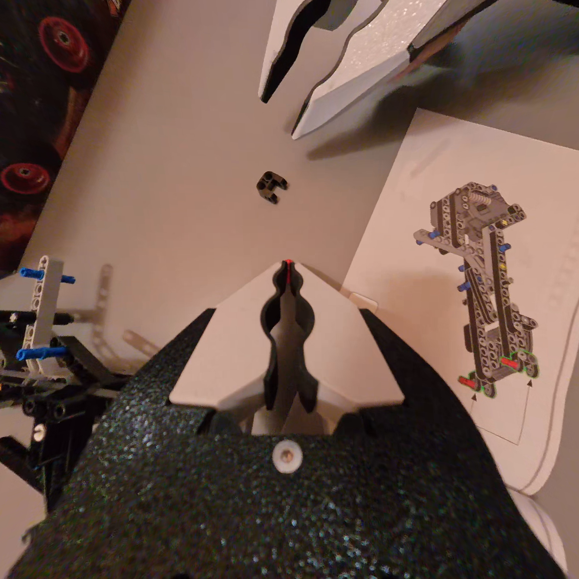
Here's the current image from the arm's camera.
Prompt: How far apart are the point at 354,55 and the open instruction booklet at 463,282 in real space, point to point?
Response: 13.0 cm

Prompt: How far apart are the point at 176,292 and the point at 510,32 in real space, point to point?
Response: 28.4 cm

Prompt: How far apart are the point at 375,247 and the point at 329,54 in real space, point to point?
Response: 14.9 cm

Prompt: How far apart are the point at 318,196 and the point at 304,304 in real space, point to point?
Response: 9.2 cm

